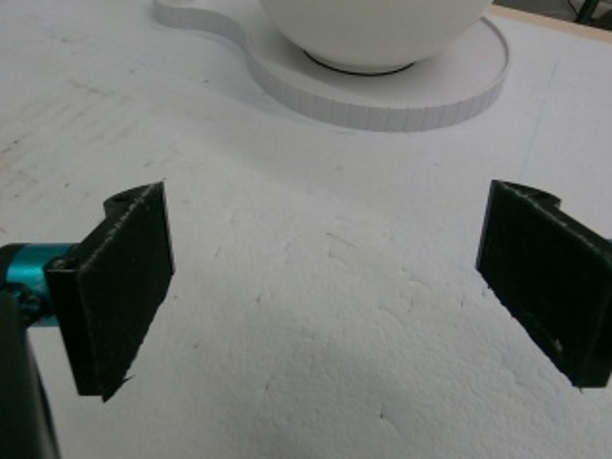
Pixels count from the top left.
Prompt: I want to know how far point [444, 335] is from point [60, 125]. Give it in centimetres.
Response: 21.6cm

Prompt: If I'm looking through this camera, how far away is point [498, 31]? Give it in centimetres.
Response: 27.8cm

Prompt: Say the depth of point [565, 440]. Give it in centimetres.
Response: 12.8cm

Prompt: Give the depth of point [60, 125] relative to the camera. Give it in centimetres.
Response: 21.9cm

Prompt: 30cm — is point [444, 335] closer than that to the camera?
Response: Yes

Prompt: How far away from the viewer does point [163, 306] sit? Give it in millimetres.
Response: 151mm

